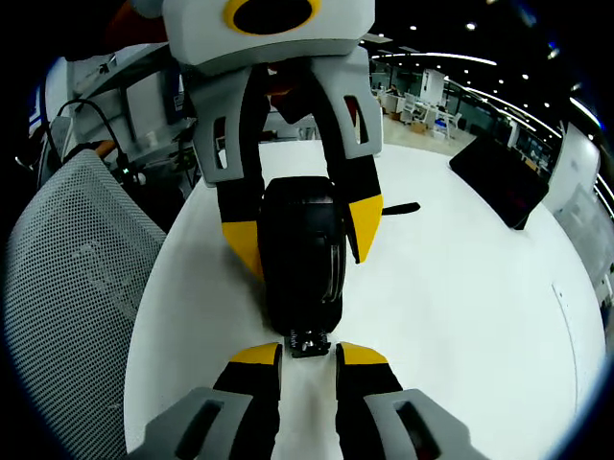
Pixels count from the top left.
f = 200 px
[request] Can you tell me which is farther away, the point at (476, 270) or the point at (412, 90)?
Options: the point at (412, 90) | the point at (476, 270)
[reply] the point at (412, 90)
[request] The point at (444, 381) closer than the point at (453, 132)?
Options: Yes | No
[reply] Yes
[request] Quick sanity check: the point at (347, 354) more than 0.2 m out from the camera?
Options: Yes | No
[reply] No
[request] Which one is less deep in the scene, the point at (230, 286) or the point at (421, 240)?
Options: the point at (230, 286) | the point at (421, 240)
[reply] the point at (230, 286)
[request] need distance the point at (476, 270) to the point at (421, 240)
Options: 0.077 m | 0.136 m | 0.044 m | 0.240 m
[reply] 0.077 m
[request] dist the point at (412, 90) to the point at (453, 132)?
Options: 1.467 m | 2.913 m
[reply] 1.467 m
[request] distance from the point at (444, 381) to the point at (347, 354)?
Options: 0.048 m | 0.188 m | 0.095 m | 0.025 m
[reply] 0.095 m
